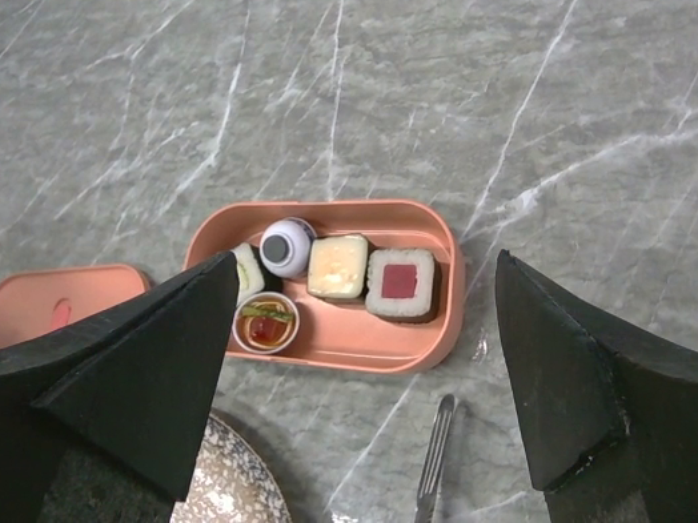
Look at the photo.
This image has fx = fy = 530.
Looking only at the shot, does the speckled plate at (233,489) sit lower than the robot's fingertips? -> Yes.
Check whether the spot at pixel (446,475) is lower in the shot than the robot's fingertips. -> Yes.
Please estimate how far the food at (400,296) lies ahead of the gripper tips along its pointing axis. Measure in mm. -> 75mm.
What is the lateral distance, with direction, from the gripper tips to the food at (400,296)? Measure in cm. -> Right: 1.6cm.
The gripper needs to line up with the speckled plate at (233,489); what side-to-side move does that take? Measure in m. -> Left: 0.087m.
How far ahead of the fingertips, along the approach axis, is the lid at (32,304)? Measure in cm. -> 13.5cm.
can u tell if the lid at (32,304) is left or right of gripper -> Left.
